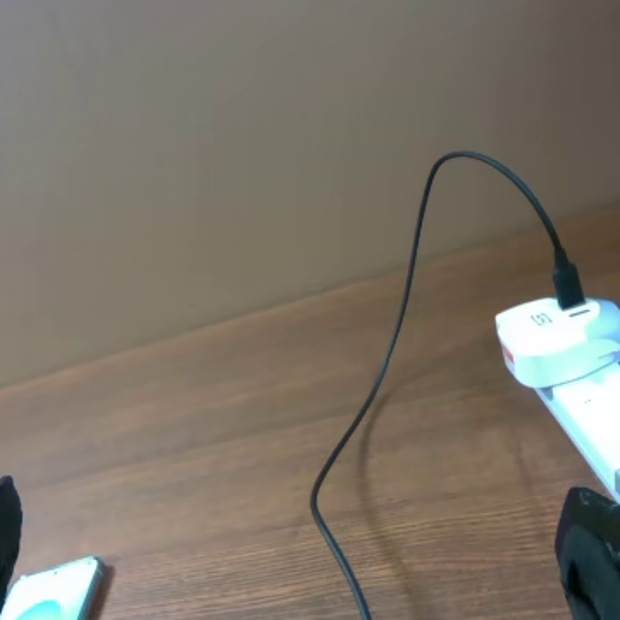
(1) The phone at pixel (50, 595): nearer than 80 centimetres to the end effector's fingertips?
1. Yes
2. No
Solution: 1.
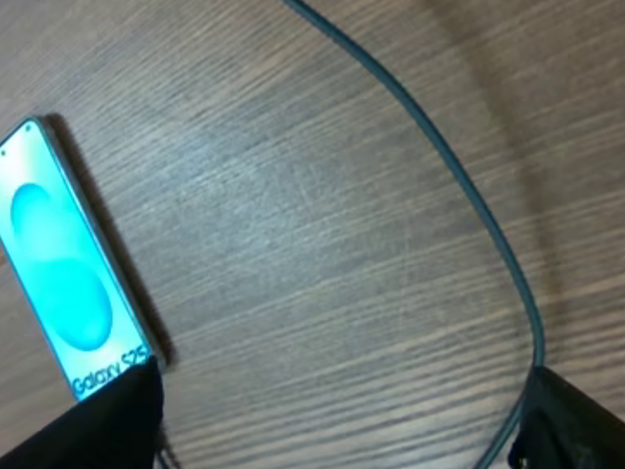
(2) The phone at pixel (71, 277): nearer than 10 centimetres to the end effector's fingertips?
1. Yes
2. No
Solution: 2.
